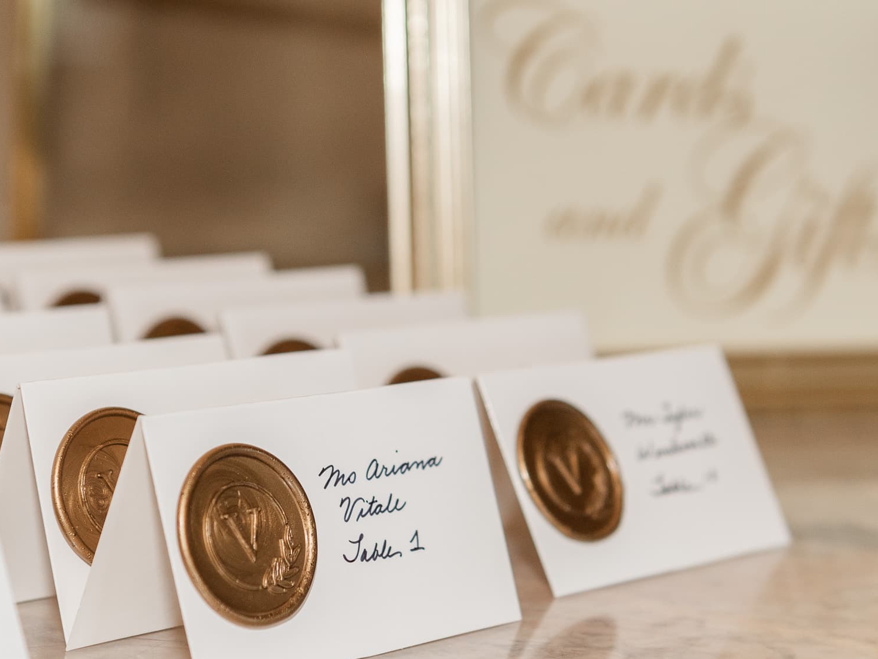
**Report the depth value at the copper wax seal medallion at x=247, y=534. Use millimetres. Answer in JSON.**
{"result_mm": 450}

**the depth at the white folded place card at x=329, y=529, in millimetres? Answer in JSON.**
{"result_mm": 465}

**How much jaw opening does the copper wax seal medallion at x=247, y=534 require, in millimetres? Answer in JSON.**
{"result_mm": 33}

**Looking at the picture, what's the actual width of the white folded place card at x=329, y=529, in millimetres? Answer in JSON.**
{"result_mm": 83}

